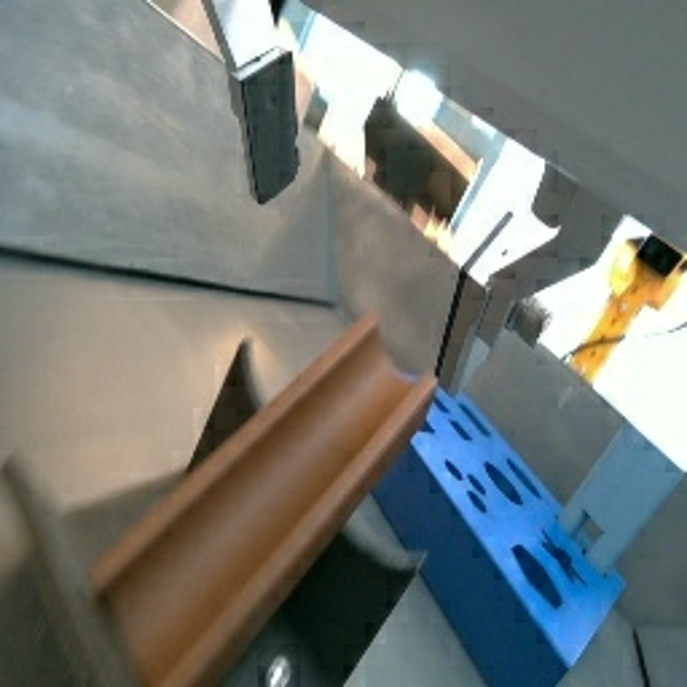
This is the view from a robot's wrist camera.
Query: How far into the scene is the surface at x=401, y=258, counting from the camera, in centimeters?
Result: 63.5 centimeters
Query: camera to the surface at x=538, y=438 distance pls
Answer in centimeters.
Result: 54.3 centimeters
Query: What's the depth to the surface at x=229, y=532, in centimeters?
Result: 16.9 centimeters
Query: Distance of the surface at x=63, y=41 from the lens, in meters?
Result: 0.321 meters
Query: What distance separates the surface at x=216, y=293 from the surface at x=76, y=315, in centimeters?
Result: 16.4 centimeters
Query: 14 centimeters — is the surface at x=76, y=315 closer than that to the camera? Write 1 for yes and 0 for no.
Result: 0
